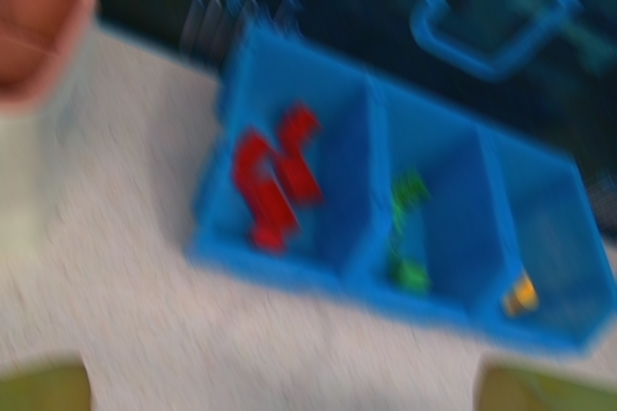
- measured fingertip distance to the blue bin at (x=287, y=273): 13.0 in
